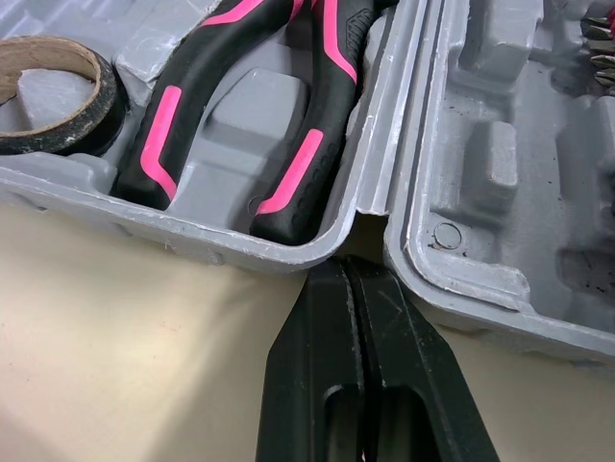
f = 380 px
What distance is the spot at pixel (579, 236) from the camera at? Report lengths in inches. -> roughly 4.1 inches
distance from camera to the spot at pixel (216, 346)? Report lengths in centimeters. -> roughly 9.5 centimeters
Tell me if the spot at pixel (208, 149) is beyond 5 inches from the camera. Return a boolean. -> false
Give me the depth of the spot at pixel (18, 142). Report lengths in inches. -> roughly 3.4 inches
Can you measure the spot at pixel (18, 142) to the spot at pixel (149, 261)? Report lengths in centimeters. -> roughly 4.0 centimeters
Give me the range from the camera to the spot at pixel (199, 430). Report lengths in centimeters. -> roughly 8.7 centimeters
